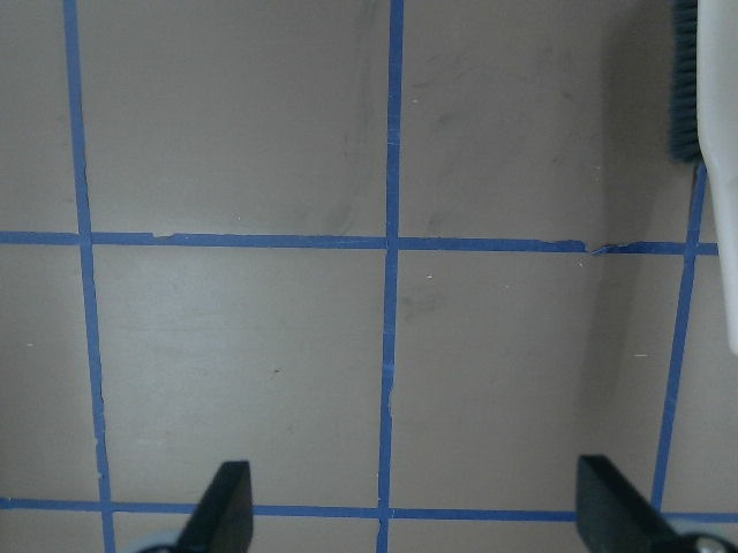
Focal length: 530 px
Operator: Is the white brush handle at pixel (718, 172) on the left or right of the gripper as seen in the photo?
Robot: Right
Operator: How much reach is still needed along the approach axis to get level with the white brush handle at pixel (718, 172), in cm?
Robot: 20.9 centimetres
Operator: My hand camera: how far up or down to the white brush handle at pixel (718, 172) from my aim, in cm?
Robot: 11.0 centimetres up
